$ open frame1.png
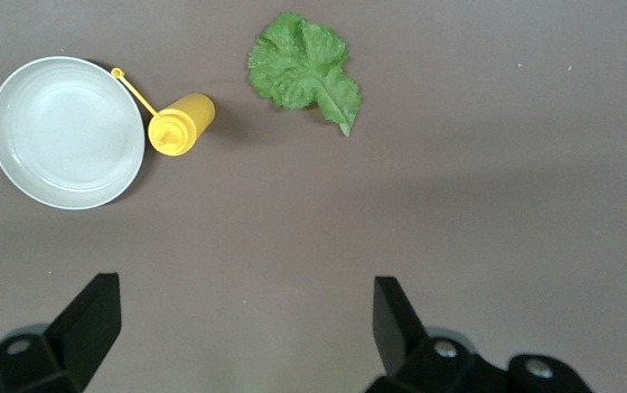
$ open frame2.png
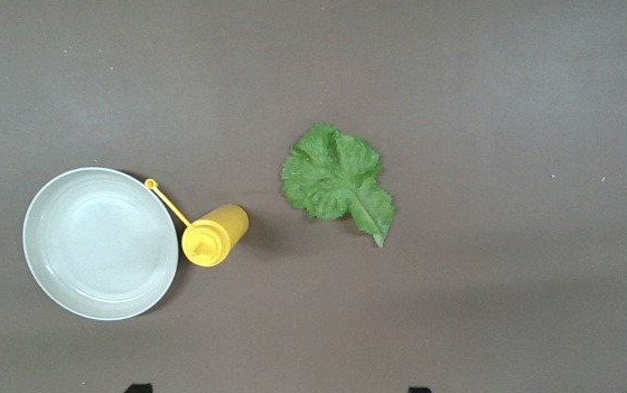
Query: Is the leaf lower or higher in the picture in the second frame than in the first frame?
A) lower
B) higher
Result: A)
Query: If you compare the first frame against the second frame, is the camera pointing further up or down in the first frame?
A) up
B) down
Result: B)
